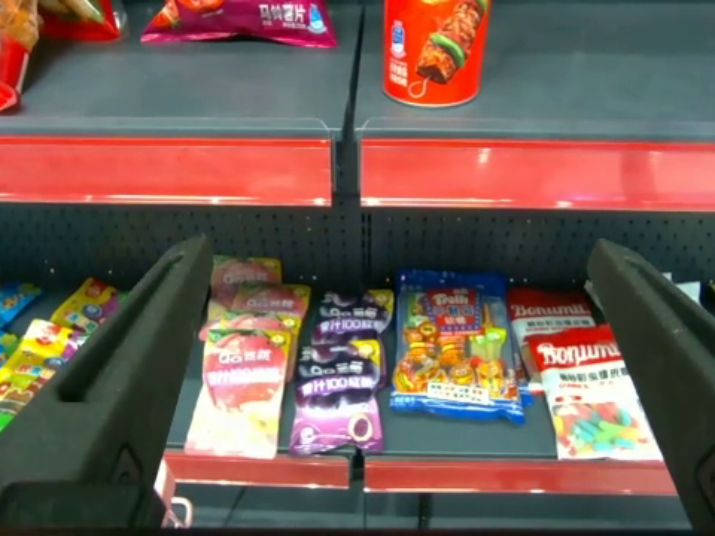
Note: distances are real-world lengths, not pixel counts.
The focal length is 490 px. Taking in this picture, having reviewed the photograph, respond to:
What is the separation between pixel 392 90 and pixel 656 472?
53.2cm

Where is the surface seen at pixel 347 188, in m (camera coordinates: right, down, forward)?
(-0.005, -0.049, 0.298)

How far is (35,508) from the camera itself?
2.38 inches

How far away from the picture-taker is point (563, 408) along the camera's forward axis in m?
0.576

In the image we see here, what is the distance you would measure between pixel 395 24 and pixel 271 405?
451mm

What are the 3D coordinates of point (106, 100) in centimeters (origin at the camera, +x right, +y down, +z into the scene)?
(-16.9, -11.3, 33.2)

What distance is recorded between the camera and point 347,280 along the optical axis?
0.763 meters

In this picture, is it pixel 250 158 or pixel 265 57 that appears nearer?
pixel 250 158

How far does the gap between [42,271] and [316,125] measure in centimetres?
68.5

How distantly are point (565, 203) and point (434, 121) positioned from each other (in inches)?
3.63

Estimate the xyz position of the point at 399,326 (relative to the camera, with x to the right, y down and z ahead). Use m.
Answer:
(0.059, 0.080, 0.654)

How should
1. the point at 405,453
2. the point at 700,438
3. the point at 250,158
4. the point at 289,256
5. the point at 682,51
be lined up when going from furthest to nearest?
the point at 289,256, the point at 405,453, the point at 682,51, the point at 250,158, the point at 700,438

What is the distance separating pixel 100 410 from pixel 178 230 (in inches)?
26.77

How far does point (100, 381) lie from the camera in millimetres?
79

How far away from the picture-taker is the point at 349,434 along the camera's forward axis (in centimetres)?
56.6

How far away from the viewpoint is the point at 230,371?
61.5 cm

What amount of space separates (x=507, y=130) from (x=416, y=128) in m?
0.052

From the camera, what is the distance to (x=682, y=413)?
0.085 meters

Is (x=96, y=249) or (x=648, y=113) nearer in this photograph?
(x=648, y=113)

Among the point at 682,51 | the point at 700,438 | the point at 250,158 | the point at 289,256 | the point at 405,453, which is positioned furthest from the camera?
the point at 289,256

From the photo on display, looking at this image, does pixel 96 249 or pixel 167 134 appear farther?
pixel 96 249

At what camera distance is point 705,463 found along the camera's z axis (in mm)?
79

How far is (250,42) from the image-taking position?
0.424 m
